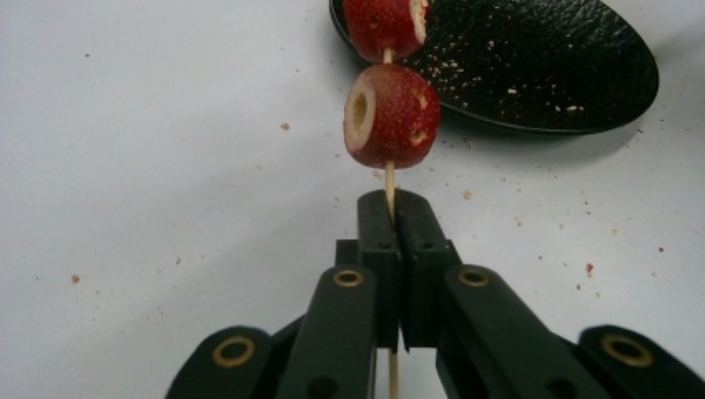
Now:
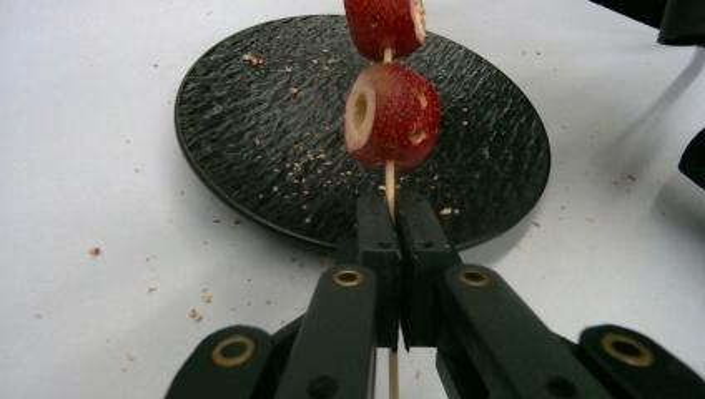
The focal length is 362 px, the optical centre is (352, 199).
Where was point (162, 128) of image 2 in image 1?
[306, 40]
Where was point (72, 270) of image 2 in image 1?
[271, 138]
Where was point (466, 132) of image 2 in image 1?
[572, 52]
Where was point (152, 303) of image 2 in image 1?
[340, 165]
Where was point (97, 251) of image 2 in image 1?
[286, 127]
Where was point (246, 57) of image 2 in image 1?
out of view
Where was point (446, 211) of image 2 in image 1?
[571, 109]
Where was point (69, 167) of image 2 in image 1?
[241, 65]
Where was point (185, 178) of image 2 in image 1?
[338, 78]
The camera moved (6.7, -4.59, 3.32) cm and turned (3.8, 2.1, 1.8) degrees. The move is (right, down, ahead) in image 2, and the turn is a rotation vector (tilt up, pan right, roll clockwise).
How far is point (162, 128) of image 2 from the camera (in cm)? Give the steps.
Same point in image 1: (306, 40)
Lens distortion: small
With the camera's turn undone = (306, 40) rotated by (-3.8, -2.1, -1.8) degrees = (289, 69)
Disparity in x = 289 - 162 = 127 px
Pixels from centre = 289 - 352 = -63 px
Depth = (focal length × move right - pixels from centre × move ahead) / disparity = (362 × 6.7 - (-63) × 3.32) / 127 = (2425.4 - (-209.16)) / 127 = 2634.56 / 127 = 20.7 cm
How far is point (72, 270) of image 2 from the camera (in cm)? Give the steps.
Same point in image 1: (271, 138)
Lens distortion: small
With the camera's turn undone = (271, 138) rotated by (-3.8, -2.1, -1.8) degrees = (256, 165)
Disparity in x = 256 - 72 = 184 px
Pixels from centre = 256 - 352 = -96 px
Depth = (focal length × move right - pixels from centre × move ahead) / disparity = (362 × 6.7 - (-96) × 3.32) / 184 = (2425.4 - (-318.72)) / 184 = 2744.12 / 184 = 14.9 cm
